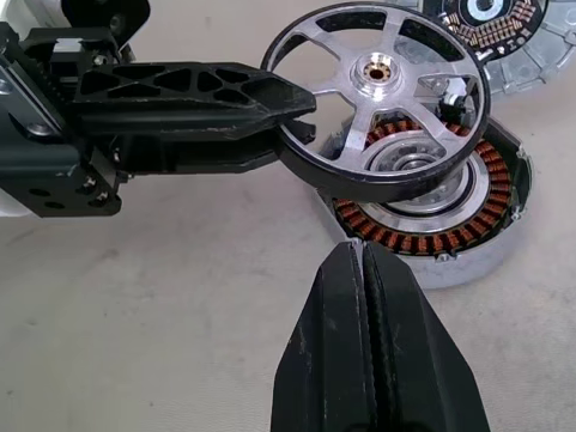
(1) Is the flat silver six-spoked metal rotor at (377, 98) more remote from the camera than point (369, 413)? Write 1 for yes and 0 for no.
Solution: 1
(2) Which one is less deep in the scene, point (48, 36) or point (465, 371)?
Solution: Point (465, 371), it seems.
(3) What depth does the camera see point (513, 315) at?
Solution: Roughly 7.1 inches from the viewpoint.
